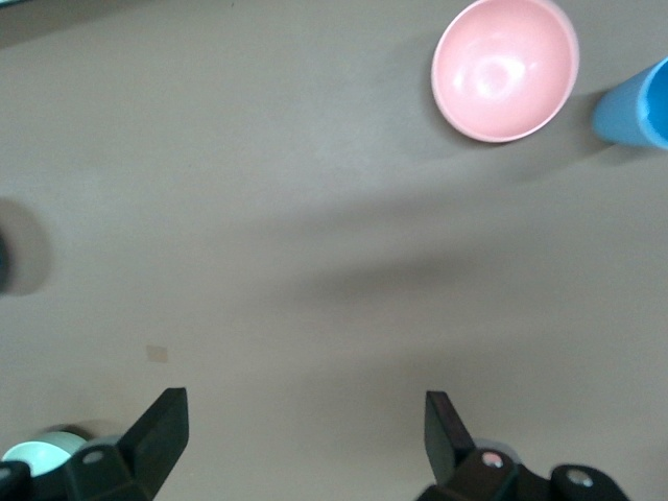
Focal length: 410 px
In the end effector frame, the vertical misalignment between the approach axis and the pink bowl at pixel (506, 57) is 9 inches up.
Looking down the gripper's axis, the fingertips are behind the pink bowl by 11 inches.
Compared with the fingertips, the pink bowl sits off to the side by 8 inches to the right.
